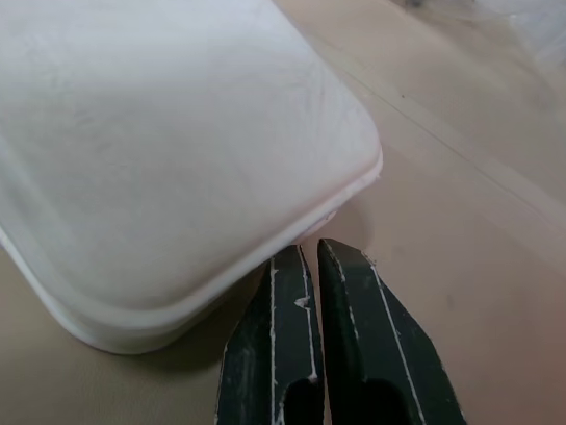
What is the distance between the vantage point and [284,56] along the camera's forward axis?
109 millimetres

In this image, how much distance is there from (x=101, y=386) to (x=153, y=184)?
0.042 m

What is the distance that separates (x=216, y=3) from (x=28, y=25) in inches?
1.94

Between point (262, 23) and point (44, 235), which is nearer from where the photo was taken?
point (44, 235)

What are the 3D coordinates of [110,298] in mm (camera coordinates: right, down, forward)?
(-28, 14, 65)

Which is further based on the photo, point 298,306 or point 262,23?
point 262,23

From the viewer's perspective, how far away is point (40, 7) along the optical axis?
86 mm

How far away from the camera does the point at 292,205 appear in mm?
86

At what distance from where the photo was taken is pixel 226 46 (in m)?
0.103

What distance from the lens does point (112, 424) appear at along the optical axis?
7.8 centimetres

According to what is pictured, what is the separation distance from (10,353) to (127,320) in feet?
0.112

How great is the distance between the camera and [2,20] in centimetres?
8.1

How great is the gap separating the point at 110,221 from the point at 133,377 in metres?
0.035

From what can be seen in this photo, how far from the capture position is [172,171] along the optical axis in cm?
7.7

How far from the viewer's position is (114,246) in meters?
0.068

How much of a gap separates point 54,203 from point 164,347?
0.119 ft

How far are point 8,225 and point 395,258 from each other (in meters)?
0.101

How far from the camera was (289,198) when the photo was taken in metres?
0.087

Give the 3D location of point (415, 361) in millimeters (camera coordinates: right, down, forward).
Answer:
(20, 22, 61)

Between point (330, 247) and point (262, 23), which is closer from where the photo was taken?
point (330, 247)

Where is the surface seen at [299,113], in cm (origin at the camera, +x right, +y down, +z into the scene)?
(0.4, -2.4, 10.1)
